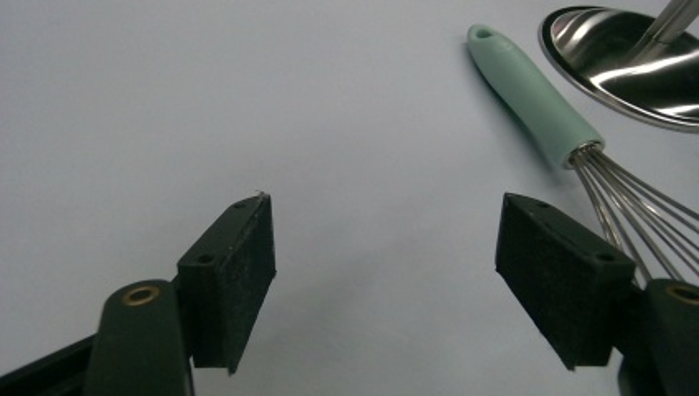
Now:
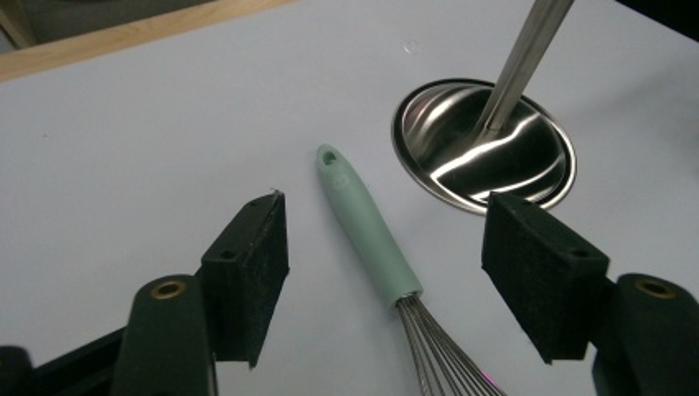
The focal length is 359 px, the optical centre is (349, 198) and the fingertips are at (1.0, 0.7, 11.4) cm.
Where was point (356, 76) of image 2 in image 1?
out of view
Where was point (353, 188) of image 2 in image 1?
[513, 52]
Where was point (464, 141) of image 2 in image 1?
[629, 48]
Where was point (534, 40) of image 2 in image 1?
out of view
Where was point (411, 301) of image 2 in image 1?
[592, 153]
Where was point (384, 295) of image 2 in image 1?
[555, 149]
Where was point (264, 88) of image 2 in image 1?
out of view
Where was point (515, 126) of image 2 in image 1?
[689, 47]
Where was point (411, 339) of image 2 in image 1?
[593, 198]
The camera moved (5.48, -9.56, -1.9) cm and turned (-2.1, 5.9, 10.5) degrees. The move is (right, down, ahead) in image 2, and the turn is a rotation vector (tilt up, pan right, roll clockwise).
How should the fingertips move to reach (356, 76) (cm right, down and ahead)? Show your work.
Match in image 1: out of view, so can't triangulate
Depth ≈ 32.1 cm
Right of the camera = (x − centre x) × depth ÷ focal length = (356 − 349) × 32.1 ÷ 359 = 0.6 cm
Down from the camera = (y − centre y) × depth ÷ focal length = (76 − 198) × 32.1 ÷ 359 = -10.9 cm
From the fingertips = (right, down, depth) − fingertips = (0.6, -10.9, 32.1) − (1.0, 0.7, 11.4) = (-0.4, -11.6, 20.7) cm
Between the fingers? no
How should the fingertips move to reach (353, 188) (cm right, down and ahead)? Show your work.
Match in image 1: (513, 52)
Lens distortion: small
Corrected for the turn = (513, 52) rotated by (2.1, -5.9, -10.5) degrees = (443, 18)
Disparity in y = 18 − 188 = -170 px
Pixels from centre = 18 − 198 = -180 px
Depth = (focal length × move down − pixels from centre × move ahead) ÷ disparity = (359 × (-9.56) − (-180) × (-1.9)) ÷ (-170) = (-3432.04 − 342) ÷ (-170) = -3774.04 ÷ (-170) = 22.2 cm
Right of the camera = (x − centre x) × depth ÷ focal length = (353 − 349) × 22.2 ÷ 359 = 0.2 cm
Down from the camera = (y − centre y) × depth ÷ focal length = (188 − 198) × 22.2 ÷ 359 = -0.6 cm
From the fingertips = (right, down, depth) − fingertips = (0.2, -0.6, 22.2) − (1.0, 0.7, 11.4) = (-0.8, -1.3, 10.8) cm
Between the fingers? no
